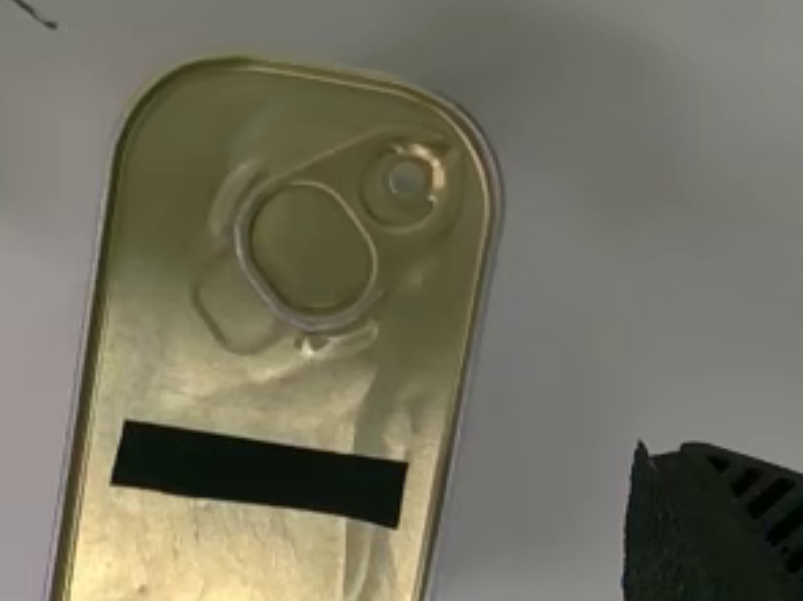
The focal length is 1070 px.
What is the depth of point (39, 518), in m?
0.21
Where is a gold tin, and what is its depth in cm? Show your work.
Position in the image: (300, 213)
Opposite edges: (83, 371), (453, 437)
Span in the image = √((453 − 83)² + (437 − 371)²) = 376 px
Actual span ≈ 7.1 cm
Depth = focal length × actual span ÷ span in the image = 1070 × 7.1 ÷ 376 = 20.2 cm
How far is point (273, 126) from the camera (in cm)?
19.6
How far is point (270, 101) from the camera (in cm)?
19.6
